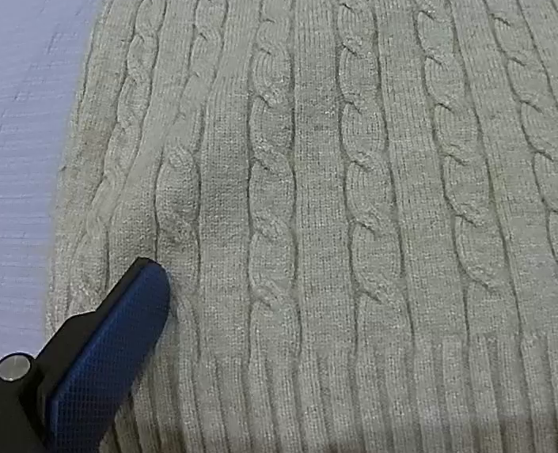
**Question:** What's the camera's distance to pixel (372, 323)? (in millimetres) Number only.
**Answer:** 113

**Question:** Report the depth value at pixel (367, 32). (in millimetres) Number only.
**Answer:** 149

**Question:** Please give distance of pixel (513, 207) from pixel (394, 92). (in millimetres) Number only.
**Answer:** 49

